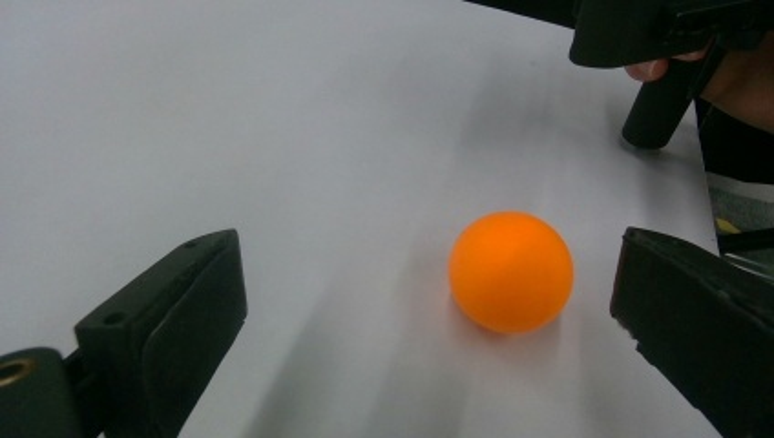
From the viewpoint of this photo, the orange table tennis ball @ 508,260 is 11.6 cm away.
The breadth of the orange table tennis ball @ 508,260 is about 3.8 cm.
